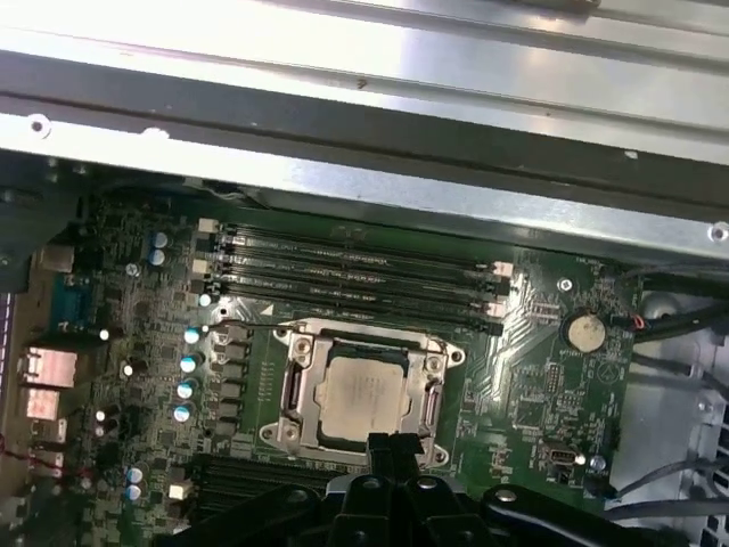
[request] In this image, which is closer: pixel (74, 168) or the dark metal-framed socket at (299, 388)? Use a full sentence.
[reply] Between the dark metal-framed socket at (299, 388) and pixel (74, 168), the nearer to the camera turns out to be pixel (74, 168).
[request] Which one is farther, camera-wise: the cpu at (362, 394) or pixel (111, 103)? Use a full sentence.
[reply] Checking the cpu at (362, 394) against pixel (111, 103), the farther from the camera turns out to be the cpu at (362, 394).
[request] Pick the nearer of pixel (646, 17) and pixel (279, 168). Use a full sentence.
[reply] Comparing pixel (646, 17) and pixel (279, 168), the smaller distance from the camera belongs to pixel (279, 168).
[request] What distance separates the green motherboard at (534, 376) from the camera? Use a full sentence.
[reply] Judging by eye, the green motherboard at (534, 376) is 0.247 meters from the camera.
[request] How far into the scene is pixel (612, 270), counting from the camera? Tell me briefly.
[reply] The range from the camera to pixel (612, 270) is 0.245 meters.
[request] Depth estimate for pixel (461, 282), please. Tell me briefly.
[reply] The camera is separated from pixel (461, 282) by 0.241 meters.
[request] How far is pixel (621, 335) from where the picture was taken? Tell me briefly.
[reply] The depth of pixel (621, 335) is 0.247 meters.
